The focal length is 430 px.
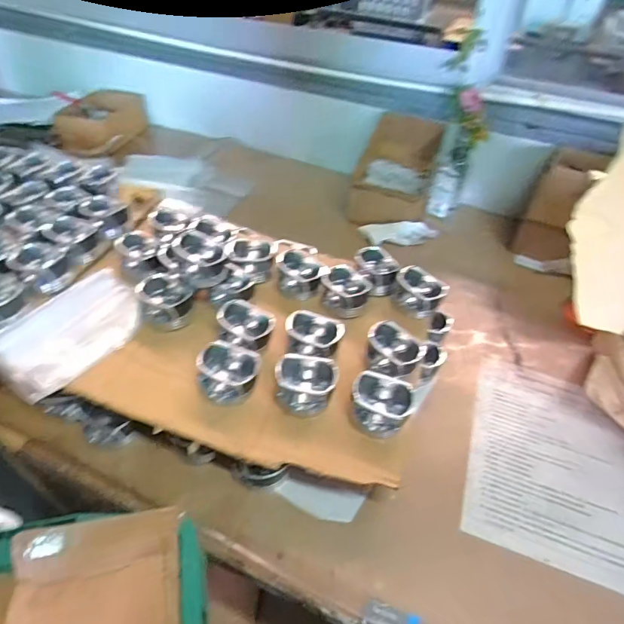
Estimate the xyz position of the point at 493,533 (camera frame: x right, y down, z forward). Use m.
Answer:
(0.218, 0.267, 0.520)

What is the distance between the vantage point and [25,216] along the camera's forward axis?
2.311 ft

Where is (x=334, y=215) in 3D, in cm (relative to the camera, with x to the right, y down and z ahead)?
(4.9, -20.4, 91.7)

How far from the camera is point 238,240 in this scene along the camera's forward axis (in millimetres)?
705

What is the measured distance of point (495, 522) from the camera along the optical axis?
528 millimetres

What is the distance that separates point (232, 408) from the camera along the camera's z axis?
0.544 m

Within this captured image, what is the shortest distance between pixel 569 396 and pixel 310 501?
0.423m

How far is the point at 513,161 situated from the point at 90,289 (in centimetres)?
79.5

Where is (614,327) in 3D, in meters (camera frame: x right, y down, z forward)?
(0.354, 0.018, 0.505)

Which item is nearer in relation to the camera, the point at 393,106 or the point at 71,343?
the point at 71,343

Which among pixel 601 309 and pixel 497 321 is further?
pixel 497 321

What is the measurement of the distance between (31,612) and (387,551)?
36.2cm

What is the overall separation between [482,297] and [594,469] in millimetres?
308

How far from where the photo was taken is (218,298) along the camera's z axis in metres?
0.641

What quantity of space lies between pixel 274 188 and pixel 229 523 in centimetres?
67.5

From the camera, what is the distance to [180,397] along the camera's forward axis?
546 millimetres

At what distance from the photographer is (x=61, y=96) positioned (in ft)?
3.724

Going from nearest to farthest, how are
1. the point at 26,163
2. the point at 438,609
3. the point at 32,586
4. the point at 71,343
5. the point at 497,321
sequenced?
1. the point at 32,586
2. the point at 438,609
3. the point at 71,343
4. the point at 497,321
5. the point at 26,163

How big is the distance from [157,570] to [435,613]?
29.0cm

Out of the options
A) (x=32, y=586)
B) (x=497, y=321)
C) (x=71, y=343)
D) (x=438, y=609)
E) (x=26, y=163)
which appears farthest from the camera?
(x=26, y=163)

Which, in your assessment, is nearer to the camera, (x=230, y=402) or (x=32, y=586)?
(x=32, y=586)

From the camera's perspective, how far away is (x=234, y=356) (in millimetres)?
563

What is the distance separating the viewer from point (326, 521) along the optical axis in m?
0.527
